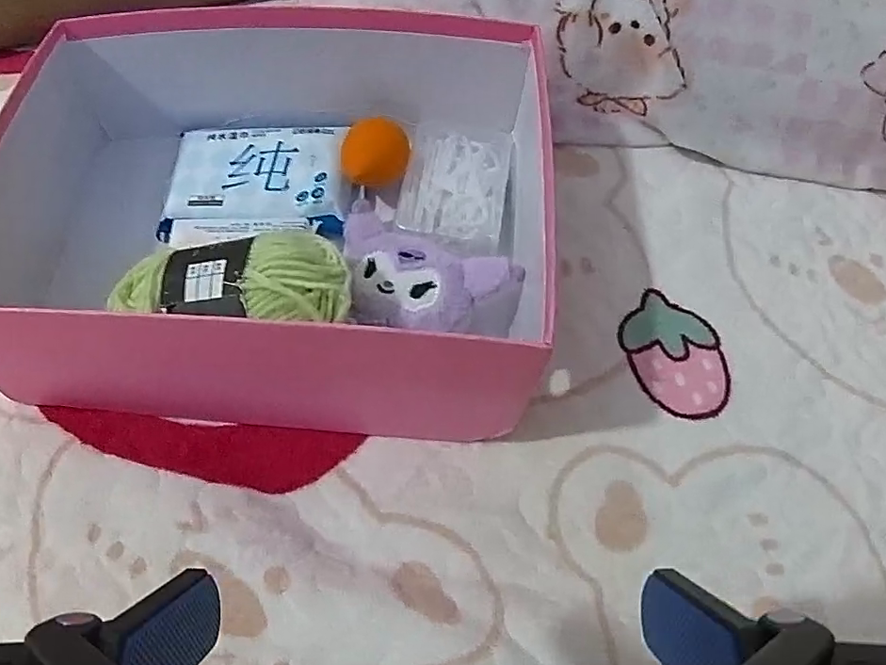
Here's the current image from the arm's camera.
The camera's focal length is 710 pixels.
Which way should the wrist camera pan, right or left, to bring the pink checked pillow at x=841, y=8 to the middle of the image?
Answer: right
Between saying the pink box at x=56, y=203 is on the photo's right and saying it is on the photo's left, which is the mistake, the first or the second?
Answer: the first
Which side of the photo is the pink checked pillow at x=841, y=8 on, right or left?
Answer: right
